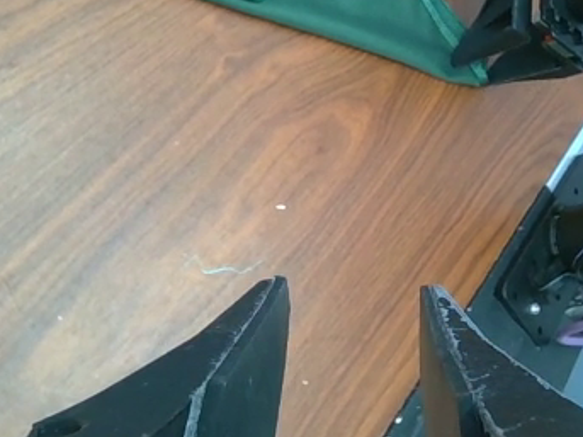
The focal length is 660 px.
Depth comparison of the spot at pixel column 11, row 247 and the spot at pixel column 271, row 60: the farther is the spot at pixel column 271, row 60.
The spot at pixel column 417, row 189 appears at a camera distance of 504 millimeters.
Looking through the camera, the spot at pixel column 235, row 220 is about 418 millimeters away.
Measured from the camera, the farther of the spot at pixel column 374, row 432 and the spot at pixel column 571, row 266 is the spot at pixel column 571, row 266.
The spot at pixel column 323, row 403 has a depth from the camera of 431 millimeters.
